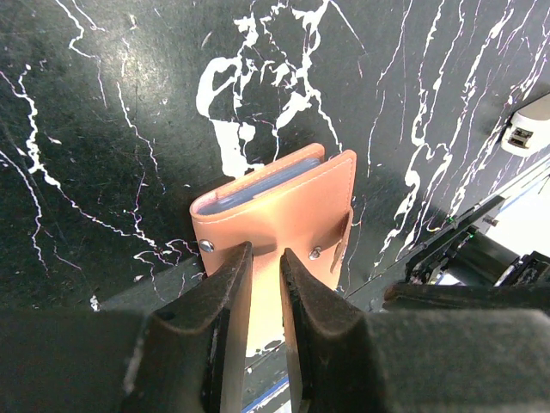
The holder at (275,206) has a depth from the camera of 13.8 centimeters.
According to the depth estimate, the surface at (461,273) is 38.8 centimeters from the camera.
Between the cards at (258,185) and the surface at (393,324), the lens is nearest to the surface at (393,324).
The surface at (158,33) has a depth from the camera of 9.4 centimeters.
